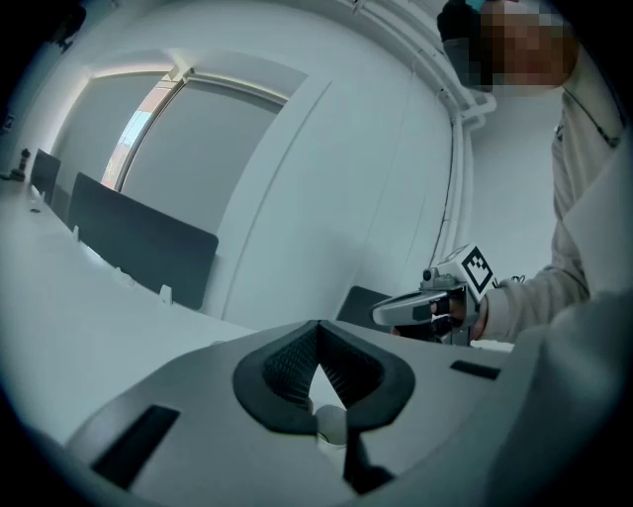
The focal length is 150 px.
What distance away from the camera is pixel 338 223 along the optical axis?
0.538m

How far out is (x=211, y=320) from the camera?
0.365 metres

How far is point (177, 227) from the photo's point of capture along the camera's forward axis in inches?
12.44

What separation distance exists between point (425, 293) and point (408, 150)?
815mm

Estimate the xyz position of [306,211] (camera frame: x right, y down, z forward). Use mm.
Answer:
(-28, -128, 495)

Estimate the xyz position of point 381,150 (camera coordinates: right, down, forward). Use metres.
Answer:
(0.304, -0.451, 0.575)

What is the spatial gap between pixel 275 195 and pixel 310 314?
1.436ft

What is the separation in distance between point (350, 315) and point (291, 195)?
1.501 feet

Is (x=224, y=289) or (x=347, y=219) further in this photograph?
(x=347, y=219)

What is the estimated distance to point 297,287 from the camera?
1.674 ft

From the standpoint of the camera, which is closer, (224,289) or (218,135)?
(224,289)

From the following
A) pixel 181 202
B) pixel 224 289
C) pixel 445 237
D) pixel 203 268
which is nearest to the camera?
pixel 203 268

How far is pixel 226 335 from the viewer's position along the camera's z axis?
0.341 metres

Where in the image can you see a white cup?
(331, 425)

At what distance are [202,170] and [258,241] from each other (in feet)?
1.452

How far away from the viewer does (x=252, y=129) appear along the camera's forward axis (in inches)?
21.99

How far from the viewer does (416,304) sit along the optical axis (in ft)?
0.545

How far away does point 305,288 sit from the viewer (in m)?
0.520
